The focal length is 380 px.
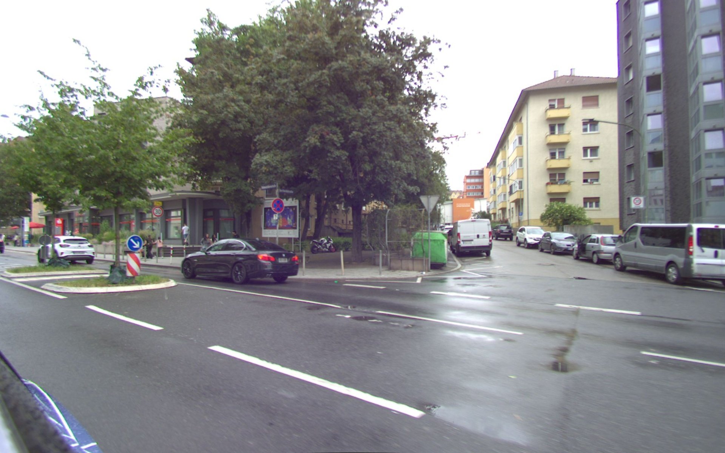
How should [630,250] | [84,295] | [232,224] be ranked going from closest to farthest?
[84,295] < [630,250] < [232,224]

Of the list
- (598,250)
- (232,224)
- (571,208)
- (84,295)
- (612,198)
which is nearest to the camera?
(84,295)

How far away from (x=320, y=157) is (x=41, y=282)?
10387 millimetres

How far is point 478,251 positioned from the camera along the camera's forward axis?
22470 mm

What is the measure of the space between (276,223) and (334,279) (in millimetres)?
8107

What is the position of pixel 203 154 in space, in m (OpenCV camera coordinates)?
(-7.57, -3.36, 18.54)

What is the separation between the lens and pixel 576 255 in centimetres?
2047

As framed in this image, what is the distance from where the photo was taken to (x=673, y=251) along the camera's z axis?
12151mm

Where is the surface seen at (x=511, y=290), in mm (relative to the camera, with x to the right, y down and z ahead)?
(4097, 1687, 9956)

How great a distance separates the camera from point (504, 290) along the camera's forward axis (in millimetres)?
10156

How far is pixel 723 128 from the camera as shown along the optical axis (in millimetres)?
20630

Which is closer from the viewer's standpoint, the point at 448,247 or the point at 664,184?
the point at 448,247

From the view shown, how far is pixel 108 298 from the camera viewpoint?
8.80 m

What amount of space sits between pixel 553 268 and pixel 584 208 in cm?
2798

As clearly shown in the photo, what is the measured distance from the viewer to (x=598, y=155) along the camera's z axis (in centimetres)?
4467

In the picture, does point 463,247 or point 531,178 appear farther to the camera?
point 531,178

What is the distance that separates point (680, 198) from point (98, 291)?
3150 centimetres

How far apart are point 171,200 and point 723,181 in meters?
37.2

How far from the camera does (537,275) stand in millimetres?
13859

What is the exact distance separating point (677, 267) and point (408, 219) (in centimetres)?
886

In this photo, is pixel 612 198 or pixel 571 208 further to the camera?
pixel 612 198

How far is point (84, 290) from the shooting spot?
921cm

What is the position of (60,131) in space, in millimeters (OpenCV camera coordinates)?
(-8048, -2469, 10232)
